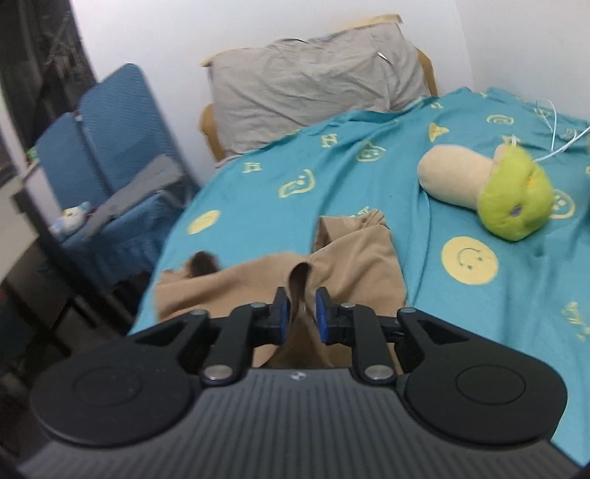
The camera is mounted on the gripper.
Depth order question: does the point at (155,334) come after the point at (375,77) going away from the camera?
No.
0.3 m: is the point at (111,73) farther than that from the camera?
Yes.
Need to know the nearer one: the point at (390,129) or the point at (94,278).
point at (390,129)
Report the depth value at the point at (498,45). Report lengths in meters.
0.608
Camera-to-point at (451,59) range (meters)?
0.829
